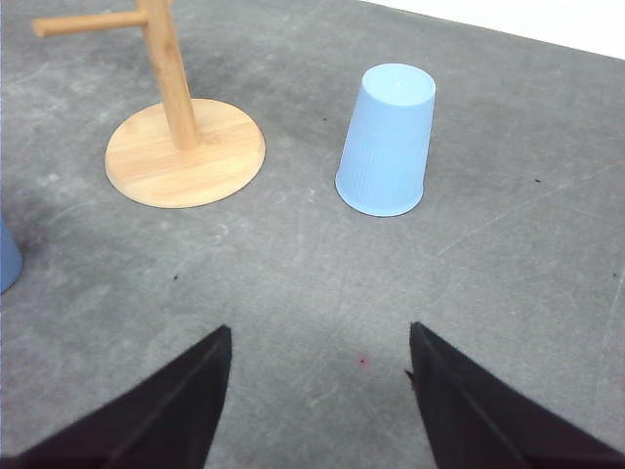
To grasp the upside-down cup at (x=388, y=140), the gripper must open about 0.07 metres.
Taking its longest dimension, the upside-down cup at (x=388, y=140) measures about 0.13 metres.
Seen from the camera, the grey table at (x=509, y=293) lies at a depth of 0.35 metres.
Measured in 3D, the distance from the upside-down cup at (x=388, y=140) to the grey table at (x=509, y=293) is 0.15 metres.
